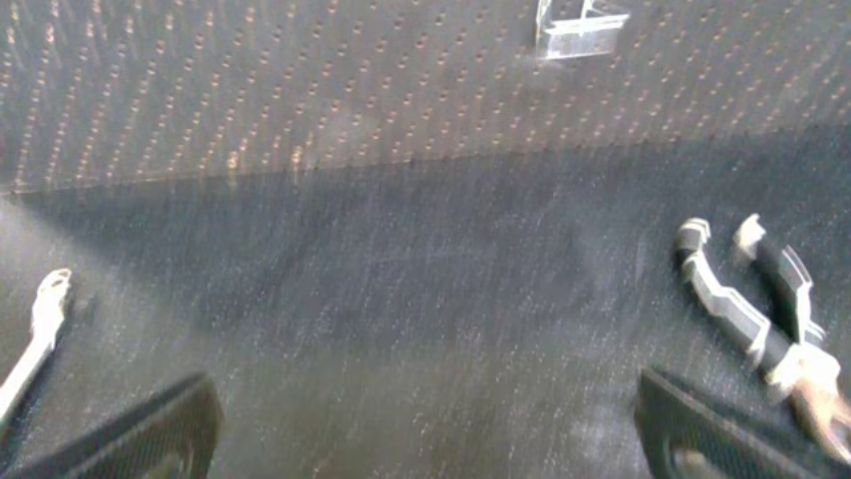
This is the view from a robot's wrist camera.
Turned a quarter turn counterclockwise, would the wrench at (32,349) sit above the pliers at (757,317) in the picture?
no
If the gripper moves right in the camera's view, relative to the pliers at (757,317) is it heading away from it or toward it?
toward it
